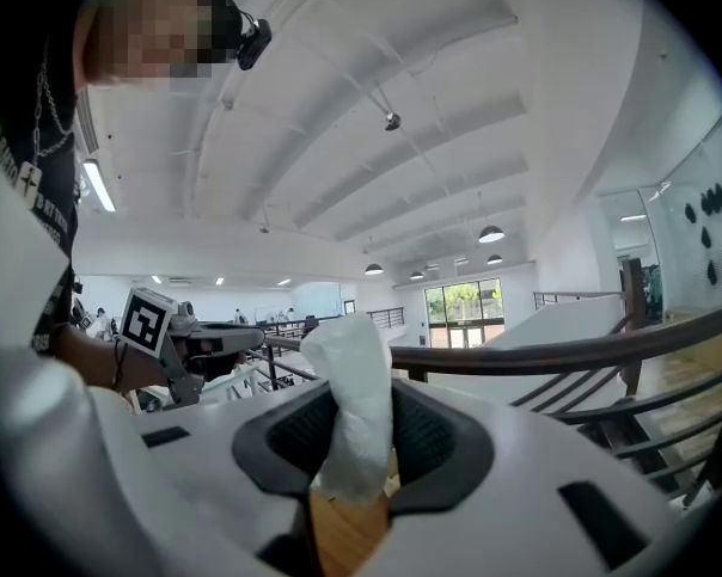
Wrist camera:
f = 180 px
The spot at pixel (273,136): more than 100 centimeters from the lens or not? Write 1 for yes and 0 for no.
1

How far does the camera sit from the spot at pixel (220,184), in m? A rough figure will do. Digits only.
2.48

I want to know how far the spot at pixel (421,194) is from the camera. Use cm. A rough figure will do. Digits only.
375

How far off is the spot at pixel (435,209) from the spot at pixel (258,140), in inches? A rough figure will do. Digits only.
158

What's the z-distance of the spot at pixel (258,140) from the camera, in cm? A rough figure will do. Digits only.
188

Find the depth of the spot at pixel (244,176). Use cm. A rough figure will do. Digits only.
248

